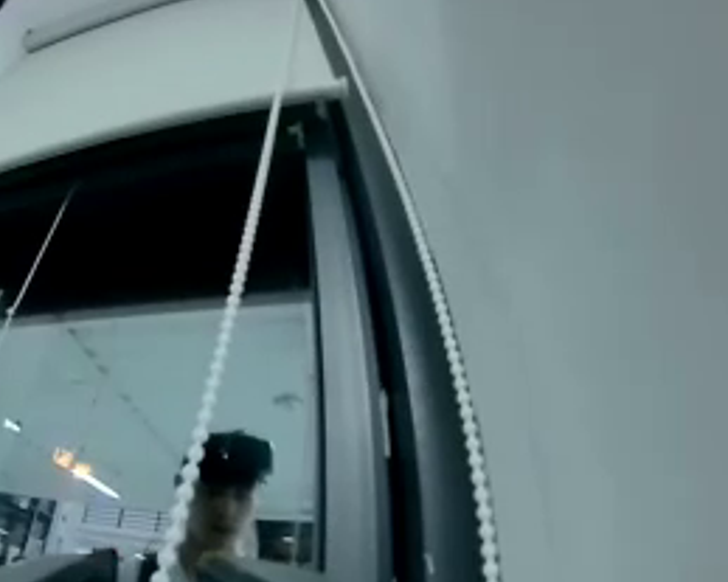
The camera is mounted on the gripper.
### What depth would a depth sensor at the camera report for the spot at (501, 133)? (in cm) Return JSON.
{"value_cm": 19.1}

### closest to cam between the spot at (355, 468) and the spot at (189, 99)? Return JSON.
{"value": "spot at (355, 468)"}

### How far is the spot at (164, 77) from me, looking through this camera? (in cm) Return JSON.
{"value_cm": 55.7}

### how far past the spot at (411, 527) is the spot at (144, 21), depth-wise
(in cm) Return JSON.
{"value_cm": 60.6}

### Between the spot at (144, 21) and the spot at (164, 77), what's the distance? (in cm) Return JSON.
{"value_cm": 45.5}

### Work out how far the spot at (313, 35) is from the camera's viewpoint. (in cm) Return JSON.
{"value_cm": 62.2}

### how far the spot at (189, 99) from the spot at (411, 527)
(in cm) Return JSON.
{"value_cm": 52.1}

### What is the Euclidean distance between the spot at (355, 468) and the spot at (313, 35)? (in cm) Return JSON.
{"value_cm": 61.5}

